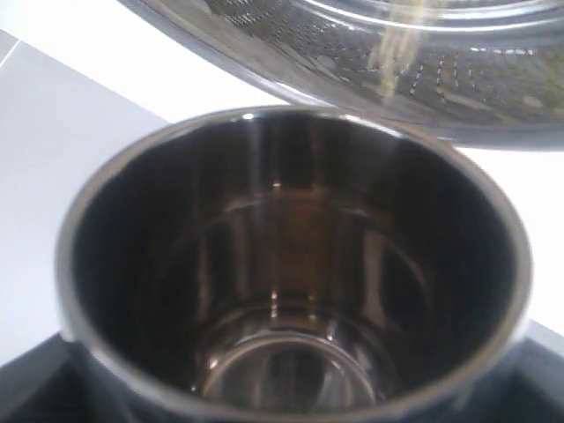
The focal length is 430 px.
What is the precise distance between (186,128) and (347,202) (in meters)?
0.046

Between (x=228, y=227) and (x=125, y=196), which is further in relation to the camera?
(x=228, y=227)

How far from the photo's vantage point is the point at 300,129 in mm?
108

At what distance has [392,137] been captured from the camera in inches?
4.00

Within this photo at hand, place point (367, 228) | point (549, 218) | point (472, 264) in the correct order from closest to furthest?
point (472, 264) → point (367, 228) → point (549, 218)

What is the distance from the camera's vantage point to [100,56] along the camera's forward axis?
0.374 m

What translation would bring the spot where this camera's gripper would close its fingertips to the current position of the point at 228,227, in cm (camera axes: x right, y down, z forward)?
(-1.6, -2.2, 0.1)

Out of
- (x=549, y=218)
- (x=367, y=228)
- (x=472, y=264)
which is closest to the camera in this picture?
(x=472, y=264)

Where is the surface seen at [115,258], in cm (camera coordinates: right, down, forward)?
(-3.6, 1.4, 9.5)

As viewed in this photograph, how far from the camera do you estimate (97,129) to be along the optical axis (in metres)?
0.432

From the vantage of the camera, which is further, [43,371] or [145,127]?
[145,127]

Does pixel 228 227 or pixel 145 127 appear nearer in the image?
pixel 228 227

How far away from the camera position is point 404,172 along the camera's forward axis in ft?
0.340

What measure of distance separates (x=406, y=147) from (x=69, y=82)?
424mm

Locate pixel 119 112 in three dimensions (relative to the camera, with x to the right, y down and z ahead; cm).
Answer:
(-16.1, -8.0, 43.5)

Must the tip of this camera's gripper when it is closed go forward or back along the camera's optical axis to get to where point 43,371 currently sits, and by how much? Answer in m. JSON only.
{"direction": "back", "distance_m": 0.054}

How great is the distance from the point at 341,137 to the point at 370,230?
2.7 cm

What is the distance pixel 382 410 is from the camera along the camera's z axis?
61 mm

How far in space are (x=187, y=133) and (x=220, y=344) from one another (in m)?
0.067

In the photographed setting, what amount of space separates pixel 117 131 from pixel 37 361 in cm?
39.5

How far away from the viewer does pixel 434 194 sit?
9.9 centimetres

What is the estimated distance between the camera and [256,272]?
12.8 centimetres

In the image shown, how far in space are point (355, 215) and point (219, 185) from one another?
3.7 cm

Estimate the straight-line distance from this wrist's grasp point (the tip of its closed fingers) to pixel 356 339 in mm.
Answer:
27

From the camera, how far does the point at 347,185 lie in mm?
113

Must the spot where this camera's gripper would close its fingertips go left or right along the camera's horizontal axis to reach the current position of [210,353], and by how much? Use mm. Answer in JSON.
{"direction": "left", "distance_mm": 23}

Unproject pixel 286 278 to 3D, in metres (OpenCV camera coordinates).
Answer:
(0.002, 0.026, 0.129)
